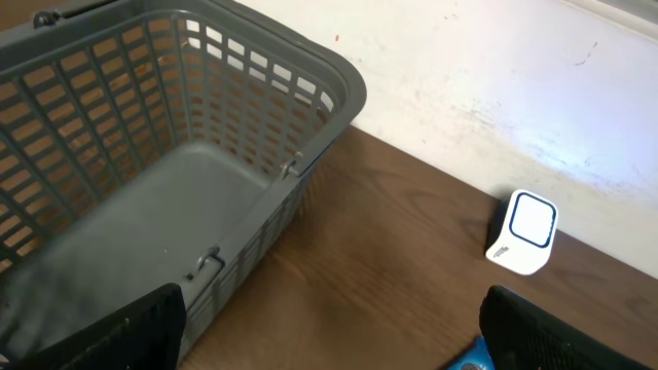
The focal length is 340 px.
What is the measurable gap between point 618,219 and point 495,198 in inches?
8.11

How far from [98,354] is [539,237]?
0.635 metres

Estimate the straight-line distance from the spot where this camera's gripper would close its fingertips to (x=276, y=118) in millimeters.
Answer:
397

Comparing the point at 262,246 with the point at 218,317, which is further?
the point at 218,317

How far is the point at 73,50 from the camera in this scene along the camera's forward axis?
33.7 centimetres

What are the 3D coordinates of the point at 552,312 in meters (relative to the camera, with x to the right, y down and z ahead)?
(0.373, 0.215, 0.556)

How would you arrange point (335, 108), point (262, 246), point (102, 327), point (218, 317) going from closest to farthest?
point (102, 327), point (335, 108), point (262, 246), point (218, 317)

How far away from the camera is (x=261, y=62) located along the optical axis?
1.471 feet

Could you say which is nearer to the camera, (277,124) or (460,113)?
(277,124)

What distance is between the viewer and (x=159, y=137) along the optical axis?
0.514 m

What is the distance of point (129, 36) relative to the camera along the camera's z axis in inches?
15.60

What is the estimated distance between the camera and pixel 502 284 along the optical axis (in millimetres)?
570

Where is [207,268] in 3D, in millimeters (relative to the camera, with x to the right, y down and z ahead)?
(-80, 54, 216)

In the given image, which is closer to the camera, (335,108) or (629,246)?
(335,108)

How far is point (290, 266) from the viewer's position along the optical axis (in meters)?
0.513

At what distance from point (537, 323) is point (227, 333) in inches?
17.49

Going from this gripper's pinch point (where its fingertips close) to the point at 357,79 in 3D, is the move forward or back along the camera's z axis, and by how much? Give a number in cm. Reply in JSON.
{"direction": "forward", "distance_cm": 26.3}

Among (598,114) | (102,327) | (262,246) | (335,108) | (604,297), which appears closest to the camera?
(102,327)

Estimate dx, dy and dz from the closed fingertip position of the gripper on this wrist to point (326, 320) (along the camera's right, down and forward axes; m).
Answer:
(-0.006, 0.159, 0.382)

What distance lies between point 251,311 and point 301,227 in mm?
154

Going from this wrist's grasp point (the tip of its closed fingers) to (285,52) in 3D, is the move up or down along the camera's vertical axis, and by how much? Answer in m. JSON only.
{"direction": "up", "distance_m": 0.189}

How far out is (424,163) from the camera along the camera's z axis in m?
0.704

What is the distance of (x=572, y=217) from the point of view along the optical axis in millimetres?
641

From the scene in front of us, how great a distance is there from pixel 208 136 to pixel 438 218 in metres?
0.439

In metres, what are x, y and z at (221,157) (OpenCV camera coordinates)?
(-0.187, -0.047, 0.572)

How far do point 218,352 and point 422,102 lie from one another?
0.522 m

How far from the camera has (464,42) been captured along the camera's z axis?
518mm
